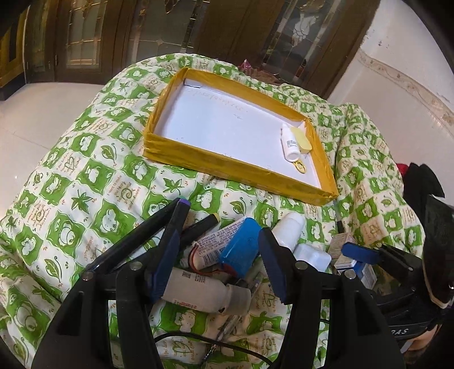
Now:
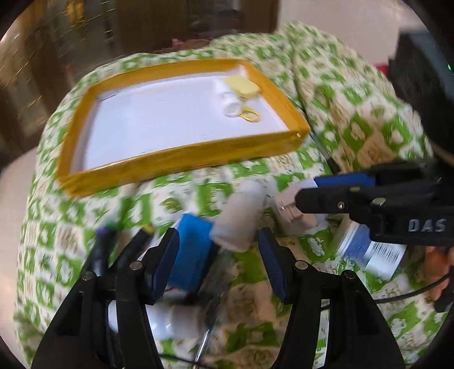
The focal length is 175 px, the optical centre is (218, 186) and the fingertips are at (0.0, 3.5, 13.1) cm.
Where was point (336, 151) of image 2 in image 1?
[346, 218]
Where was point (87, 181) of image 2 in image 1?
[172, 152]
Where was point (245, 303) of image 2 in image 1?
[269, 297]
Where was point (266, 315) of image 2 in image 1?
[279, 310]
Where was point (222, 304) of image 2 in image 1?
[255, 293]
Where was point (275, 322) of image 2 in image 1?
[284, 317]
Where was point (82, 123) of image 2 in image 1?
[169, 95]
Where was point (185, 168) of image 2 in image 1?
[252, 184]
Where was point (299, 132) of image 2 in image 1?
[331, 195]
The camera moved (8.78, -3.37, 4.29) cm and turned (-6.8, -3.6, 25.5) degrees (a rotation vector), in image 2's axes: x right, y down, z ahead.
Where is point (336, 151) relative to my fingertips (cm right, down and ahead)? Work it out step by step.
Same point in image 1: (346, 218)
Lens distortion: too large to triangulate
Estimated depth ≈ 20.6 cm
Right of the camera ≈ 17.0 cm
Down from the camera ≈ -4.9 cm
Offset = (right, down, depth) − fingertips = (17.0, -4.9, 20.6) − (0.0, 3.5, 13.1) = (17.0, -8.4, 7.5) cm
Between the fingers? no
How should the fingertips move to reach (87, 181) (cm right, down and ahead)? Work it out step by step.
Same point in image 1: (172, 152)
Lens distortion: too large to triangulate
Estimated depth ≈ 14.9 cm
Right of the camera ≈ -14.0 cm
Down from the camera ≈ -0.5 cm
Offset = (right, down, depth) − fingertips = (-14.0, -0.5, 14.9) − (0.0, 3.5, 13.1) = (-14.0, -4.0, 1.8) cm
Between the fingers? no
